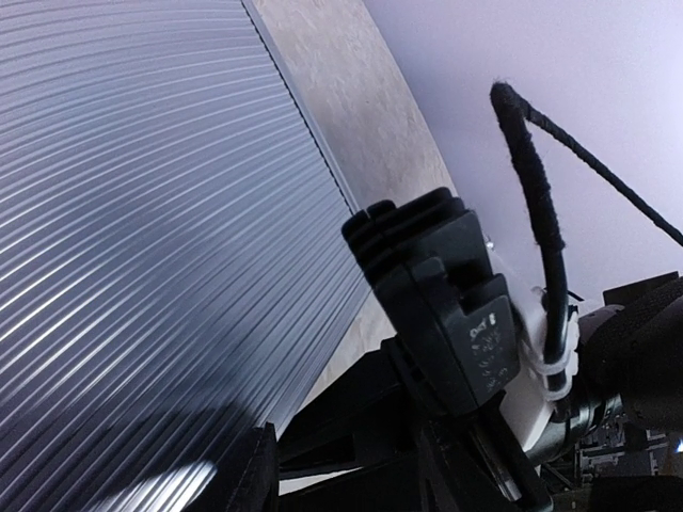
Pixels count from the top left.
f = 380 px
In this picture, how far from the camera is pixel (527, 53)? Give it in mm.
478 mm

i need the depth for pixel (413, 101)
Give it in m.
0.523 m

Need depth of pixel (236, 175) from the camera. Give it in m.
0.118 m

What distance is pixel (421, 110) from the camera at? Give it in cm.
57.5 cm

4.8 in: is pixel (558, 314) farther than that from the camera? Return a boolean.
False

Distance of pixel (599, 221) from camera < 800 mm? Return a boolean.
True

